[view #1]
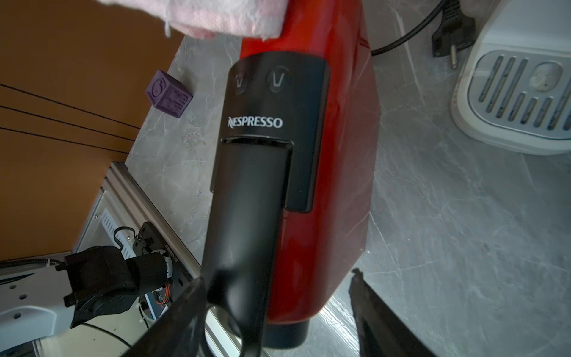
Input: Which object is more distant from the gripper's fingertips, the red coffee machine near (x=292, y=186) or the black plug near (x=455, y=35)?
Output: the black plug
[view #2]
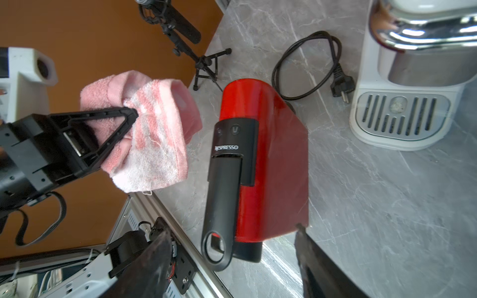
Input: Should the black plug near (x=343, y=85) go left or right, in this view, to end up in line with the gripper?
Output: left
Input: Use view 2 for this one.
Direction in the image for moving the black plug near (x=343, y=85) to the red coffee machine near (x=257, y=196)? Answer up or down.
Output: down
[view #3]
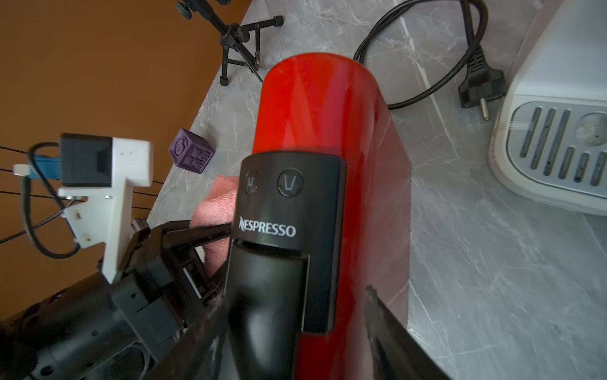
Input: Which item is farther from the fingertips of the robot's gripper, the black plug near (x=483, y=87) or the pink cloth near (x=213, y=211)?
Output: the black plug
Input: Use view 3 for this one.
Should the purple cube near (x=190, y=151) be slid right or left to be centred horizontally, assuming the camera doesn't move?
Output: right
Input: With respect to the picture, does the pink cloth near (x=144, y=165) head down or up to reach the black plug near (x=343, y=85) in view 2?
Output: up
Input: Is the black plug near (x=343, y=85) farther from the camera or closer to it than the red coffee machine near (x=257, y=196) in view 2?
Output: farther
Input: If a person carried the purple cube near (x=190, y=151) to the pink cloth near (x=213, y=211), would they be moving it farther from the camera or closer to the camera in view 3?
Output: closer
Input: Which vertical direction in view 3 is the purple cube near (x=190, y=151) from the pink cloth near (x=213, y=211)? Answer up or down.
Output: up
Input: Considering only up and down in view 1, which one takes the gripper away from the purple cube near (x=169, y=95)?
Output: down
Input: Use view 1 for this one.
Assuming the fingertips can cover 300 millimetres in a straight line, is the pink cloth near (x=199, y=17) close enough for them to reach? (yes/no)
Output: yes
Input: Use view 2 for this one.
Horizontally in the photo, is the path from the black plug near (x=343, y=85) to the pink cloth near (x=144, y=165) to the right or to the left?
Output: left
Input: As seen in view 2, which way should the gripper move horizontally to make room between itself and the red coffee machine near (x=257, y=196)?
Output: left
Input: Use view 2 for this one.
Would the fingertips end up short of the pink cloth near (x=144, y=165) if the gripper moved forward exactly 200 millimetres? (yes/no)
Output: no
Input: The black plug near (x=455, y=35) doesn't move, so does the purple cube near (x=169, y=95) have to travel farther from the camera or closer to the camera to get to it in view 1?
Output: closer
